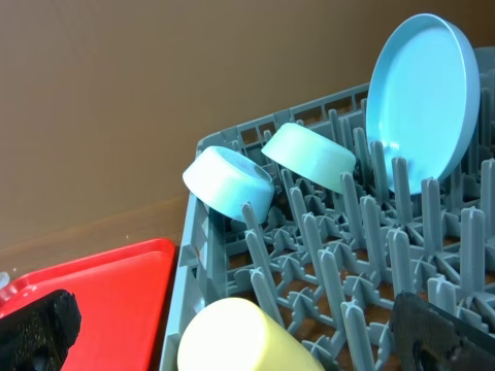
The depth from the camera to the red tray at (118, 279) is 45.9 centimeters.
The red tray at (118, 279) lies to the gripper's left.
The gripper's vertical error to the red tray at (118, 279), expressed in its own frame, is 23.8 centimeters down.
